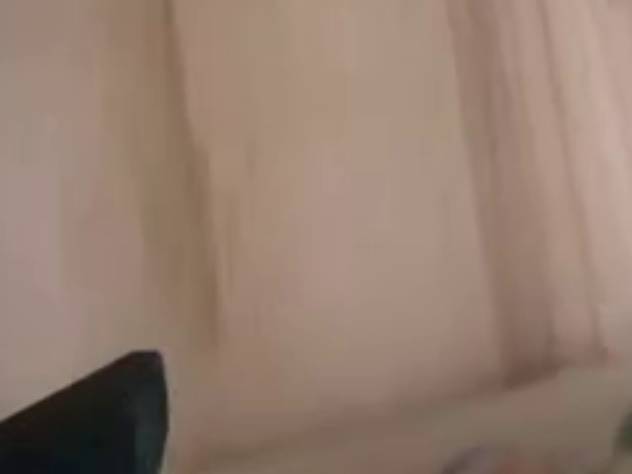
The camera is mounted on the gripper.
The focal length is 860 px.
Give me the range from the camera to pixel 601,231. roughly 371 mm
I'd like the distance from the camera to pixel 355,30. roughly 342 mm
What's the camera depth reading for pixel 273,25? roughly 329 mm
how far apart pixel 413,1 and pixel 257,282 roughly 138 mm
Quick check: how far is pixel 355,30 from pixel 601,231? roughly 139 mm
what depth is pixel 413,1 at roughly 356 mm
